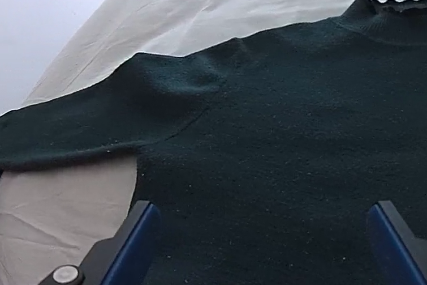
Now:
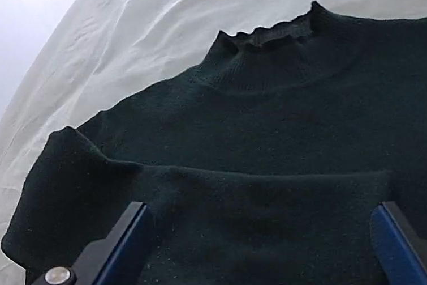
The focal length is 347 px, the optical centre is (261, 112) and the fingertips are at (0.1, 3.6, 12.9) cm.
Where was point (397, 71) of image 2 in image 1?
out of view
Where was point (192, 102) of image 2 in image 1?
[342, 42]
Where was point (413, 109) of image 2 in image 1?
out of view
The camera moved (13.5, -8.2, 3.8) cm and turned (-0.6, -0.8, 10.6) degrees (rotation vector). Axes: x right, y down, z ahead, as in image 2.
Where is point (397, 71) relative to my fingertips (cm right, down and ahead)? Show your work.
In image 1: out of view, so can't triangulate
Depth by eye ≈ 23.6 cm
Right of the camera ≈ 9.8 cm
Down from the camera ≈ -3.0 cm
From the fingertips = (right, down, depth) − fingertips = (9.8, -3.0, 23.6) − (0.1, 3.6, 12.9) = (9.7, -6.6, 10.7) cm
Would closing now pinch that exact spot? no
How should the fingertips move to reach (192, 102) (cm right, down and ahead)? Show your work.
In image 1: (342, 42)
Lens distortion: small
Corrected for the turn = (342, 42) rotated by (0.6, 0.8, -10.6) degrees = (333, 24)
Disparity in x = 333 − 192 = 141 px
Pixels from centre = 333 − 261 = 72 px
Depth = (focal length × move right − pixels from centre × move ahead) ÷ disparity = (347 × 13.5 − 72 × 3.8) ÷ 141 = (4684.5 − 273.6) ÷ 141 = 4410.9 ÷ 141 = 31.3 cm
Right of the camera = (x − centre x) × depth ÷ focal length = (192 − 261) × 31.3 ÷ 347 = -6.2 cm
Down from the camera = (y − centre y) × depth ÷ focal length = (102 − 112) × 31.3 ÷ 347 = -0.9 cm
From the fingertips = (right, down, depth) − fingertips = (-6.2, -0.9, 31.3) − (0.1, 3.6, 12.9) = (-6.3, -4.5, 18.4) cm
Would closing now pinch that exact spot? no
